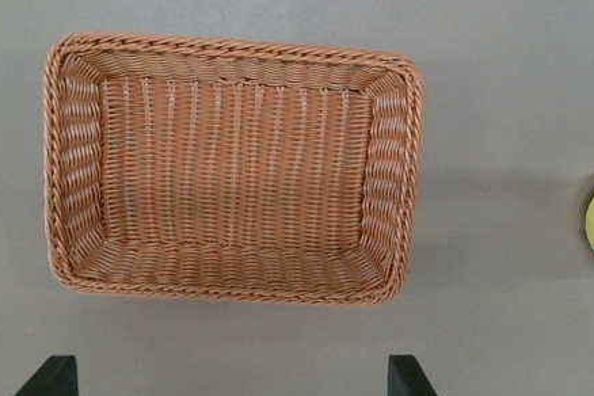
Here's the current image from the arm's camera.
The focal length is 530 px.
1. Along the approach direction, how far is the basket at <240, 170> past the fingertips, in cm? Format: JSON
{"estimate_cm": 38.3}
